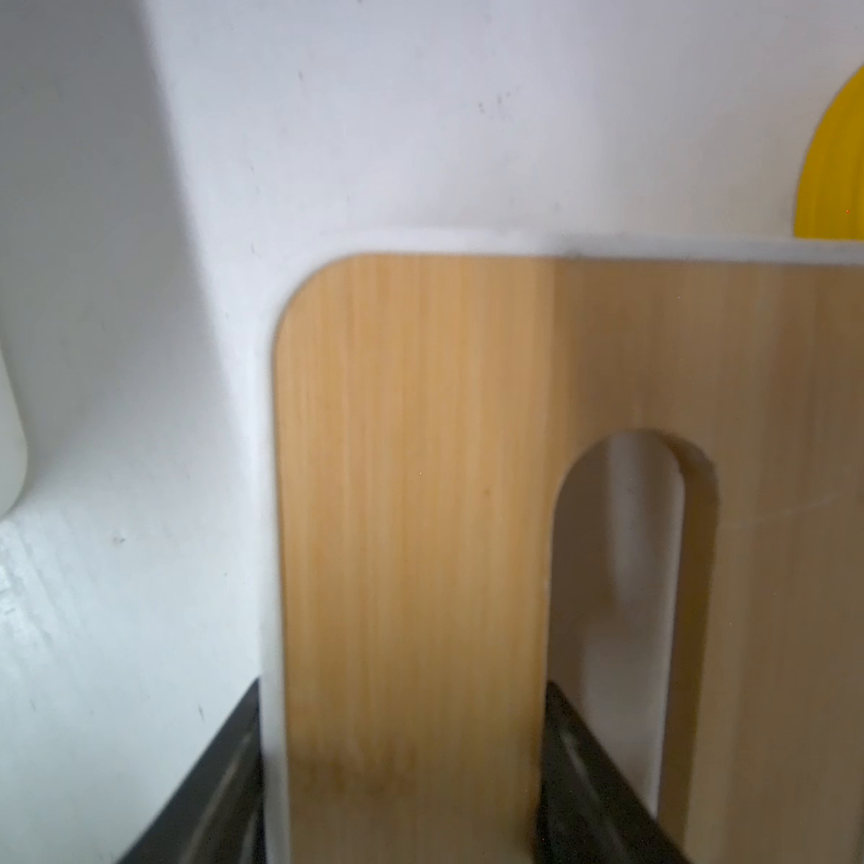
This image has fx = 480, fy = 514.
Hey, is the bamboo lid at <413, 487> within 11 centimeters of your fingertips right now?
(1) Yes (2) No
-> (1) Yes
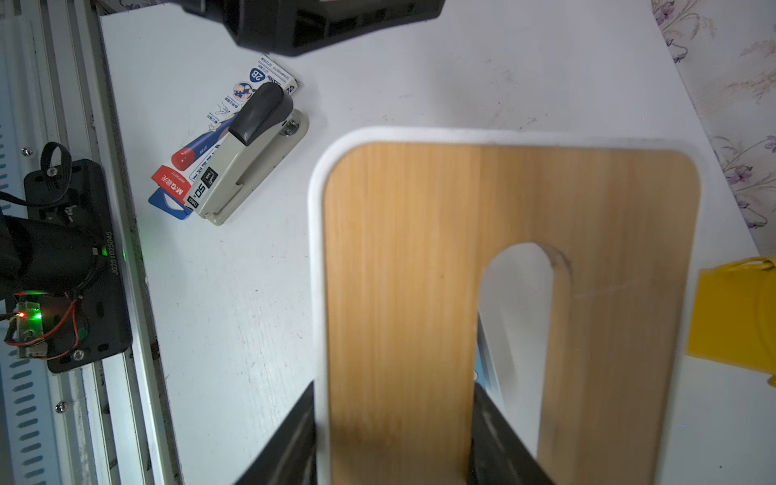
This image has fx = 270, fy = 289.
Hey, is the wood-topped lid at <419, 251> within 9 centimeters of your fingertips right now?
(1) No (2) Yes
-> (2) Yes
